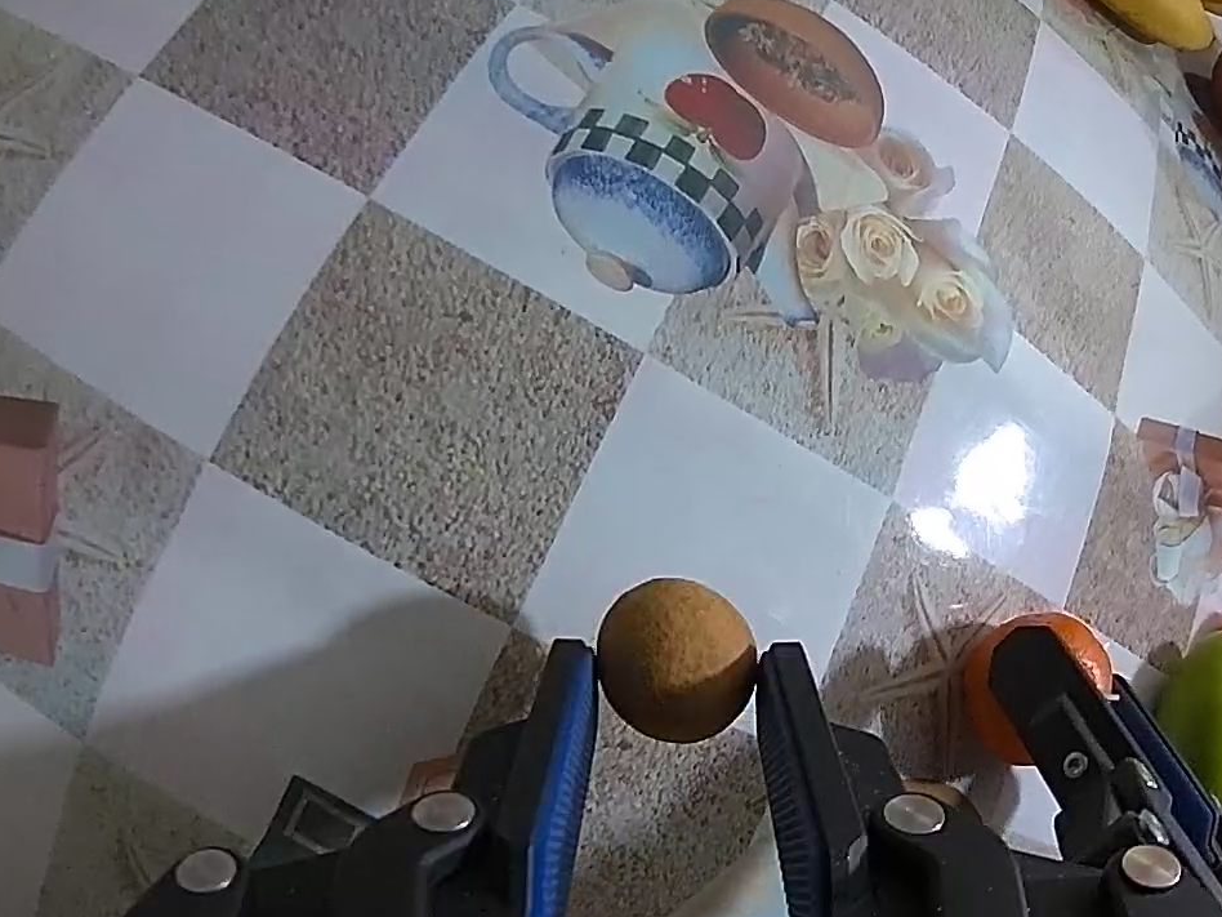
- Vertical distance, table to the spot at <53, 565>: 0.0 cm
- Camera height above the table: 14.9 cm
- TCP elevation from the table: 2.2 cm
